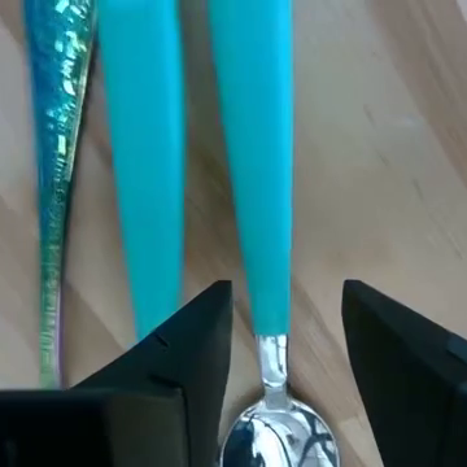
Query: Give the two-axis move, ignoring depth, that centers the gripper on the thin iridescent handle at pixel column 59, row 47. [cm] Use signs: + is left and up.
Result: (6.1, 6.2)
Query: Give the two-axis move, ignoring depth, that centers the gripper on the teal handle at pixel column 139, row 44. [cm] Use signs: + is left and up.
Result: (3.8, 6.2)
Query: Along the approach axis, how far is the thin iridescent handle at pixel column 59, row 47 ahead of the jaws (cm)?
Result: 2.1
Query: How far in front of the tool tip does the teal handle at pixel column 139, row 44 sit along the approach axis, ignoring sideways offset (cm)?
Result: 1.0
